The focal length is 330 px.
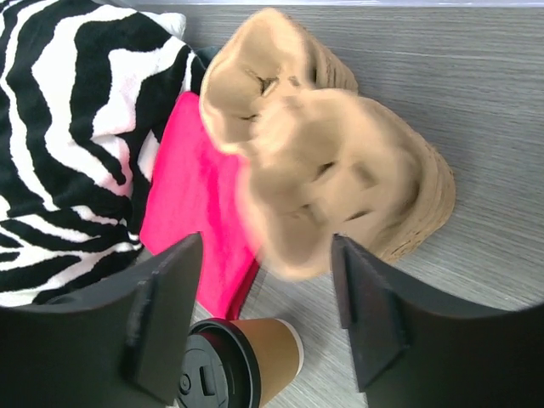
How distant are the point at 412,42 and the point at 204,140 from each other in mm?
243

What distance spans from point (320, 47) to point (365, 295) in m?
0.188

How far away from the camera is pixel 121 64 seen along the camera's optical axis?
0.412 meters

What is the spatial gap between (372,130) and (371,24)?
17.6cm

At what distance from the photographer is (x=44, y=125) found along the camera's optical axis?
39.8cm

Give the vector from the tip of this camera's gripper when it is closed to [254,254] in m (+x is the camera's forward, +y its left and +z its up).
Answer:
(0.193, 0.016, -0.034)

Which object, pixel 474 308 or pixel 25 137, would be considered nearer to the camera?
pixel 474 308

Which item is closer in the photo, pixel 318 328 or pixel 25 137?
pixel 318 328

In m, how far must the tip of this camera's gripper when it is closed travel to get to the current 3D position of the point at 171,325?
0.056

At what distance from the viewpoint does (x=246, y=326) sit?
280 mm

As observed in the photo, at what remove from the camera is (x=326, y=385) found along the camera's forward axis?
0.303 metres

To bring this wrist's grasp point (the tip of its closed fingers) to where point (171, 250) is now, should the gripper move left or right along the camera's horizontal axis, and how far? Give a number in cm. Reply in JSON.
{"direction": "left", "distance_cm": 3.4}

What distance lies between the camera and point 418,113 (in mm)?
279

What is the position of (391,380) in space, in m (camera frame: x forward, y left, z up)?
(0.081, -0.029, -0.044)

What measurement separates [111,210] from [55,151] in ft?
0.318

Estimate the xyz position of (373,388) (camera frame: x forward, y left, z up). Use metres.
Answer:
(0.095, -0.029, -0.053)

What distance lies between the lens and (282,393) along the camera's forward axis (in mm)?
330

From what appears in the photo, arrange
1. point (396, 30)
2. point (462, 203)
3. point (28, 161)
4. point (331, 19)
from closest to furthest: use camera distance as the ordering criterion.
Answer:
point (462, 203) < point (396, 30) < point (331, 19) < point (28, 161)

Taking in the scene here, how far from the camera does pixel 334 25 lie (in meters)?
0.338

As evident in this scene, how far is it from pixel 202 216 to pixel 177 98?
0.566 feet

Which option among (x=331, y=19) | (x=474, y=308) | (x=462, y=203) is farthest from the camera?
(x=331, y=19)

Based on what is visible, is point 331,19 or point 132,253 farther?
point 132,253

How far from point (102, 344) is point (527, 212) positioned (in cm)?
26.8

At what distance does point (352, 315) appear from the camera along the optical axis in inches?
4.74

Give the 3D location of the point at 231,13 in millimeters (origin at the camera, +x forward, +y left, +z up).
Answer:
(434, 55, 250)

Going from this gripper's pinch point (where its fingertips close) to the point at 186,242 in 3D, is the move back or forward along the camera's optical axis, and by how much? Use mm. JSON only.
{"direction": "back", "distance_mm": 19}

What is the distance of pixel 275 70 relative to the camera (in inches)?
11.47
